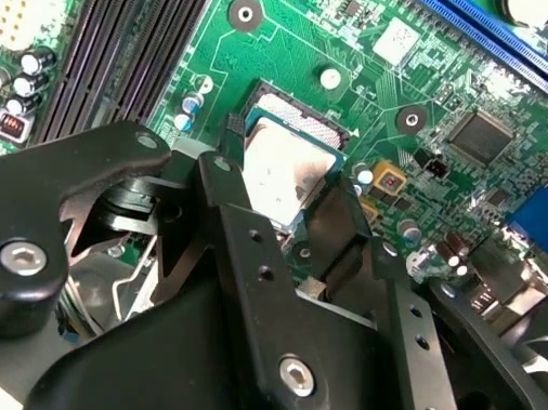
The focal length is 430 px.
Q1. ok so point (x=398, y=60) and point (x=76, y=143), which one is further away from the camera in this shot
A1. point (x=398, y=60)

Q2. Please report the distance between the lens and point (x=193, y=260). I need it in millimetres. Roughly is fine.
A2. It's about 95 mm away.

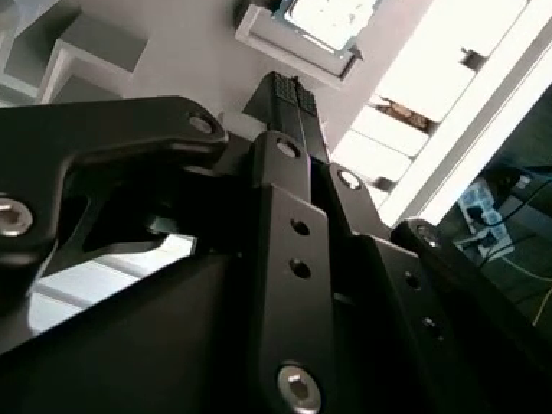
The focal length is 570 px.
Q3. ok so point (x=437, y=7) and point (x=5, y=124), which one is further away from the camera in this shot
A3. point (x=437, y=7)

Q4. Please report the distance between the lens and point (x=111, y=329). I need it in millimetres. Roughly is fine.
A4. It's about 72 mm away.

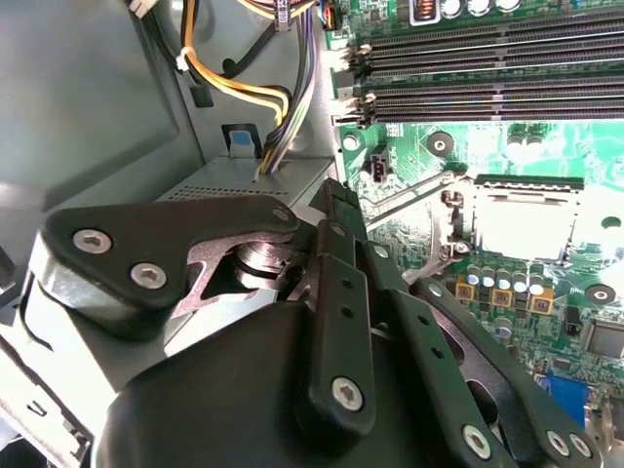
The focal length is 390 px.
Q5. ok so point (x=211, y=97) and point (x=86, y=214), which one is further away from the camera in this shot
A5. point (x=211, y=97)

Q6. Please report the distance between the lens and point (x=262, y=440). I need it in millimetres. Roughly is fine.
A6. It's about 58 mm away.

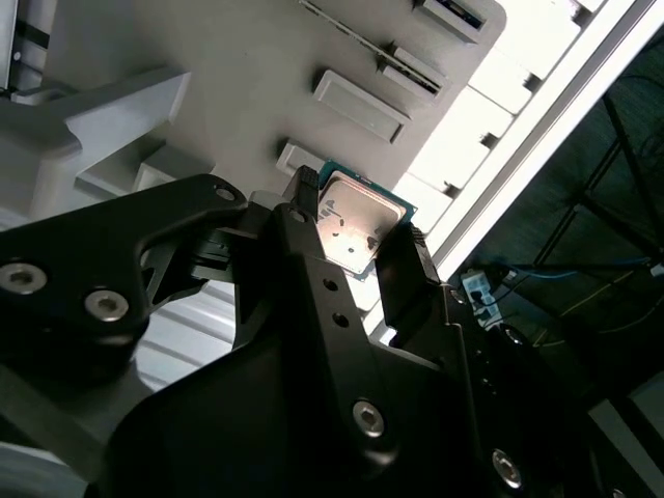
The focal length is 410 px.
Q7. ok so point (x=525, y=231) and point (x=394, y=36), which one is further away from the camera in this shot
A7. point (x=525, y=231)

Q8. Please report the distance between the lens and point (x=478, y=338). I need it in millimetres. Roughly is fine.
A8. It's about 104 mm away.

